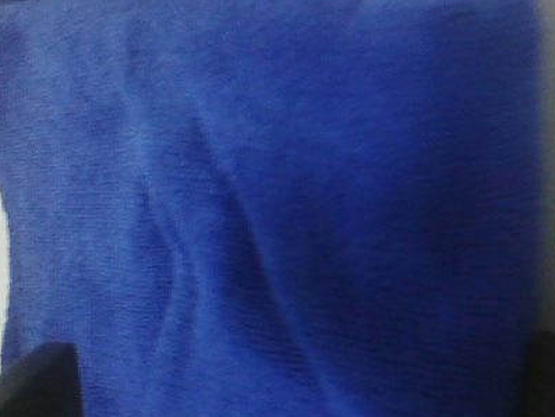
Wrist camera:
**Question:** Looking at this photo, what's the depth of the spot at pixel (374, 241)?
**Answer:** 94 mm.

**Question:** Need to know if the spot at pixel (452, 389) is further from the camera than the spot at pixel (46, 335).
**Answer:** nope

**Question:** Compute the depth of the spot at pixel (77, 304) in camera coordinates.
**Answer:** Somewhere near 144 mm.

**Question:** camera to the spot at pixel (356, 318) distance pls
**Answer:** I'd estimate 95 mm.

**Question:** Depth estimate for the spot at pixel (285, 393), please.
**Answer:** It's about 106 mm away.

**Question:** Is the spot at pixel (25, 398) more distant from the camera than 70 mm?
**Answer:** yep

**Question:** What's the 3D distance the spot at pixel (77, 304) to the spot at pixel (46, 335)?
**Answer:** It's about 16 mm.

